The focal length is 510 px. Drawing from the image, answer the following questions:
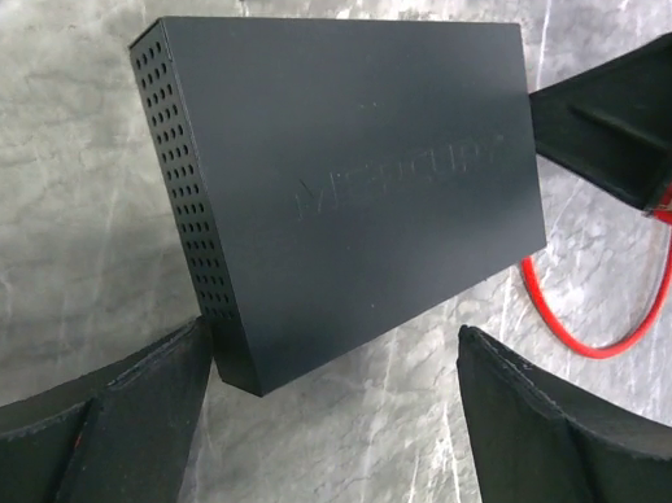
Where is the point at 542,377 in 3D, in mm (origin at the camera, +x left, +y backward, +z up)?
(-41, -99, -25)

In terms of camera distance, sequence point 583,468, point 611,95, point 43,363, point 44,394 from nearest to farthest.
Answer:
point 583,468
point 44,394
point 43,363
point 611,95

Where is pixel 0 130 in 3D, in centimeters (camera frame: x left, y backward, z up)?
(7.9, -12.3, 2.9)

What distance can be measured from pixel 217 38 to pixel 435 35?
8.4 centimetres

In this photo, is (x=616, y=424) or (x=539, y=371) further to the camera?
(x=539, y=371)

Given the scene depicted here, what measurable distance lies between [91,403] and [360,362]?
121 millimetres

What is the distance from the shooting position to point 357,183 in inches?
6.21

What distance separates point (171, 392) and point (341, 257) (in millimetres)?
63

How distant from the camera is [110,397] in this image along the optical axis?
89mm

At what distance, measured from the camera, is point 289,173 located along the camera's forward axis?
14.4 centimetres

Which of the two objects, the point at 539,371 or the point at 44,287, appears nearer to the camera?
the point at 539,371

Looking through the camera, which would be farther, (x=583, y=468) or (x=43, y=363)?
(x=43, y=363)

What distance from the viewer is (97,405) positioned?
8.6cm

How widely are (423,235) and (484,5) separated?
13.5cm

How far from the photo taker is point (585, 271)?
31.2cm

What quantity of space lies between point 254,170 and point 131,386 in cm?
6.4

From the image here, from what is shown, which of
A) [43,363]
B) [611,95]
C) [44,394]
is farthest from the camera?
[611,95]

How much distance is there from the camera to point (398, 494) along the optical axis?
208 mm

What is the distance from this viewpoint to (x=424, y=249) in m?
0.178

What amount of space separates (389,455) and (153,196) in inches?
5.41

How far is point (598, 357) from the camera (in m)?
0.319

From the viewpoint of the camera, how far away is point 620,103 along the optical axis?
203 millimetres

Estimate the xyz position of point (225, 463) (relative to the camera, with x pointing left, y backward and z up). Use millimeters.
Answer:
(35, -159, -67)
